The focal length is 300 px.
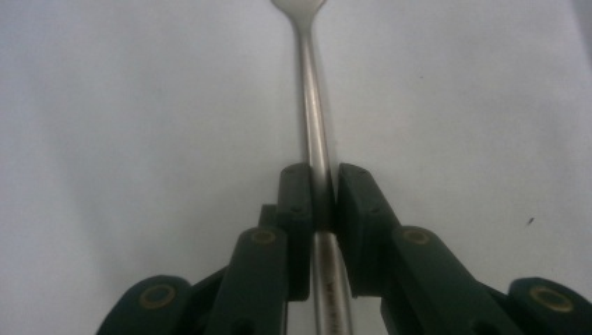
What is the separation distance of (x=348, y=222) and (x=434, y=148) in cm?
5.2

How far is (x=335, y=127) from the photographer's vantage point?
0.108 meters

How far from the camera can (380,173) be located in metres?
0.109

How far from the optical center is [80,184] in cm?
11.0

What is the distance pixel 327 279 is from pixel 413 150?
5.5 cm

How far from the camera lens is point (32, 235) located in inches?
4.37

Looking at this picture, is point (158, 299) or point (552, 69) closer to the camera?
point (158, 299)

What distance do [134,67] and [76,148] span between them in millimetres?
36

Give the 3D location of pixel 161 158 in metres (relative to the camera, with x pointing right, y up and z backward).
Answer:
(-0.049, 0.003, -0.109)

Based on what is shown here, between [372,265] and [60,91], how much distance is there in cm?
12.0

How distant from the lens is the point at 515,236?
110 millimetres

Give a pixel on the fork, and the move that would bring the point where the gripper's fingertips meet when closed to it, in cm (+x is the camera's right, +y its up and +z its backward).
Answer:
[314, 110], offset (-0.2, 2.7, 0.5)

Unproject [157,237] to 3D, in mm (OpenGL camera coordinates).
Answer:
(-51, -26, -111)

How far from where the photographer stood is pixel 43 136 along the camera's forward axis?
109 mm

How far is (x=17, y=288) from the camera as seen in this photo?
112 millimetres

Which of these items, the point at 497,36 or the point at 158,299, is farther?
the point at 497,36

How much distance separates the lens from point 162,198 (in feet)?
0.361

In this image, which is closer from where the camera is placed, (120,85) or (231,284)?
(231,284)
